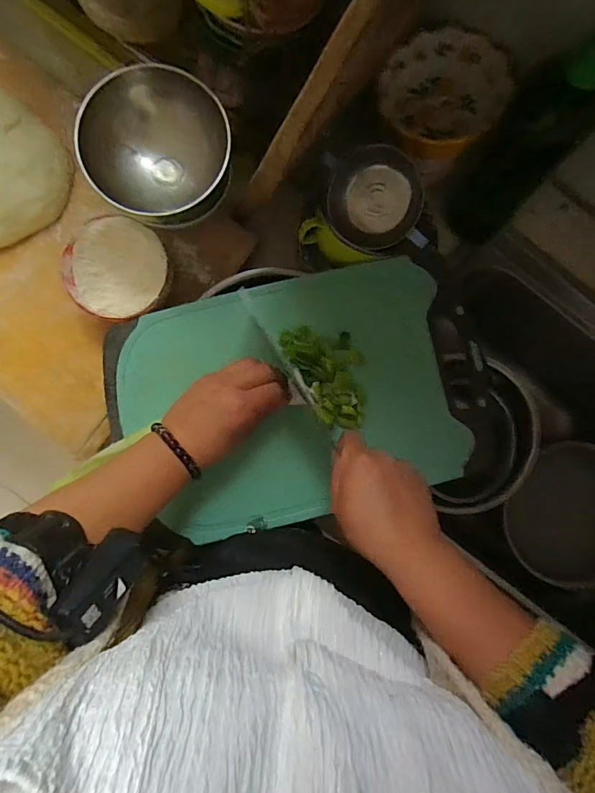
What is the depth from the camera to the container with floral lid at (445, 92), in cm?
47.7
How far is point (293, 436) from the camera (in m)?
0.463
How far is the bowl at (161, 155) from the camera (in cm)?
41.9
